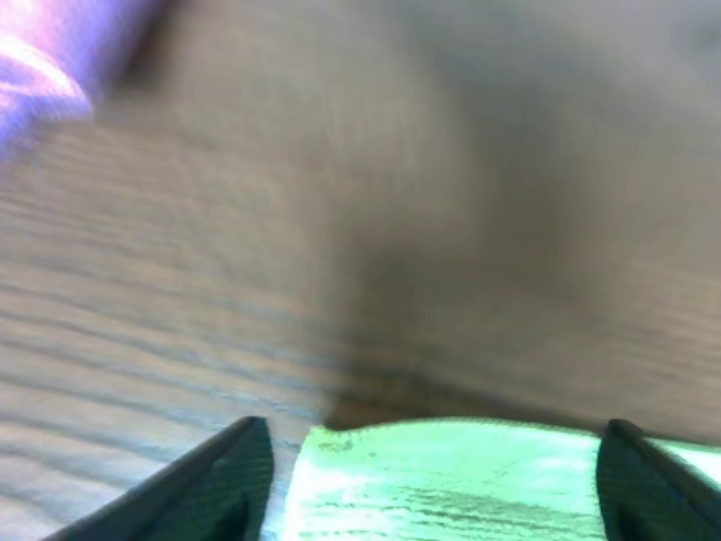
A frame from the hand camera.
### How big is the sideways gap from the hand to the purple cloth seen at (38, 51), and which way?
left: 114 millimeters

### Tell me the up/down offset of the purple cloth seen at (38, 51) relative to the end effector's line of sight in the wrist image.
up: 68 millimeters

